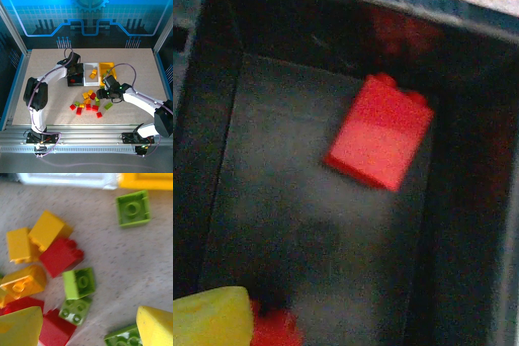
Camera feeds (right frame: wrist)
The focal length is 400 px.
> How far must I translate sideways so my jaws align with the red brick near column 380, row 132? (in mm) Roughly is fine. Reply in plain English.
It comes to 6 mm to the left.
> How far must I translate sideways so my jaws align with the black bin near column 185, row 124? (in mm) Roughly is fine. Reply in plain English.
It comes to 61 mm to the left.
> Forward distance along the gripper's pointing direction, fingertips to the red brick near column 380, row 132? (in mm) Roughly is fine. Reply in plain English.
Estimated 83 mm.
> Looking at this wrist-camera photo, should the end effector go up or down to be pointed right at the black bin near column 185, row 124? Reply in plain English.
Up, in the image.
> Is the black bin near column 185, row 124 still farther away than 16 mm along the line the tool tip is pointing? (Y/N)
Y
